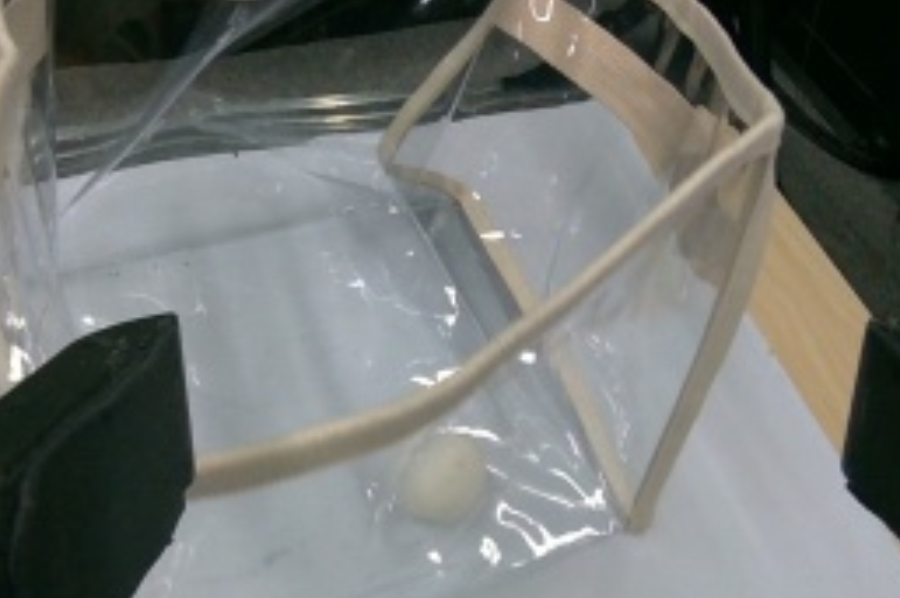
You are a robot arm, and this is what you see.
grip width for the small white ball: 4 cm
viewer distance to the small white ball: 34 cm
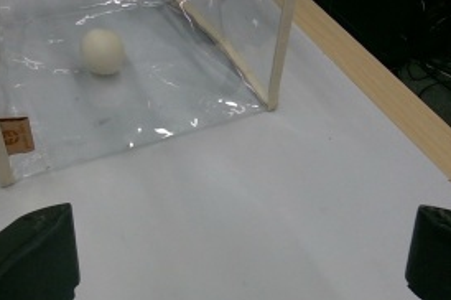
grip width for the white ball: 4 cm
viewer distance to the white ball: 32 cm
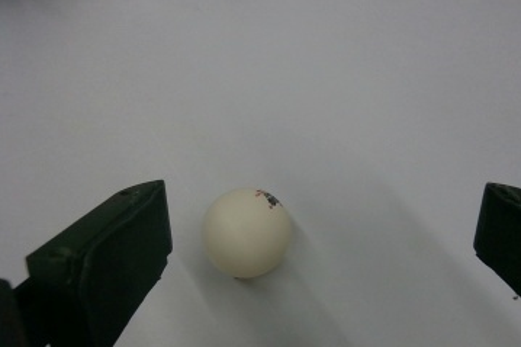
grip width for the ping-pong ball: 4 cm
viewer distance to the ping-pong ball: 13 cm
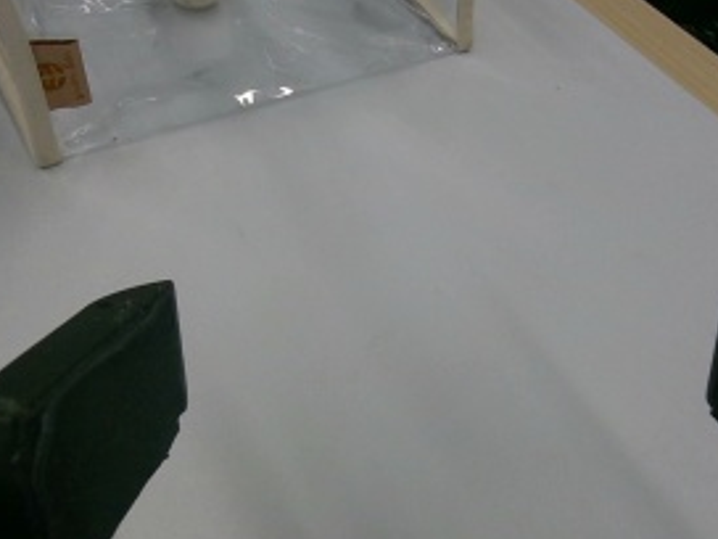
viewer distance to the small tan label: 23 cm
